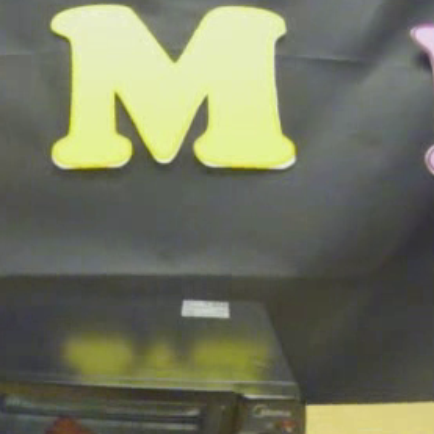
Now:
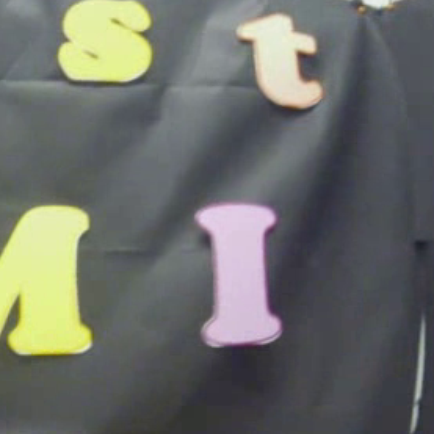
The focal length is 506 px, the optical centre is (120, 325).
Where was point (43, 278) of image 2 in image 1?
[234, 80]
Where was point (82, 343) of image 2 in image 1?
[284, 158]
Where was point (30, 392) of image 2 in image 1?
[216, 217]
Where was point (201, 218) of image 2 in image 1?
[417, 35]
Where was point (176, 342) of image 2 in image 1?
[394, 168]
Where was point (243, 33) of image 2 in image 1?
out of view
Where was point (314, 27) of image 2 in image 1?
out of view
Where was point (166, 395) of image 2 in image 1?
[383, 234]
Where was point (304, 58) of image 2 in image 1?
out of view
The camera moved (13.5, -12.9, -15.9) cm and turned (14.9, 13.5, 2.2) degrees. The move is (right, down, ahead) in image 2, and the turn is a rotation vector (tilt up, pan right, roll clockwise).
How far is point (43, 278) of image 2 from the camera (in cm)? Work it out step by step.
In image 1: (234, 80)
Lens distortion: too large to triangulate
Depth by eye ~ 90.8 cm
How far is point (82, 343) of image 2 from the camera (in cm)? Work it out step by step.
In image 1: (284, 158)
Lens distortion: too large to triangulate
Depth by eye ~ 91.4 cm
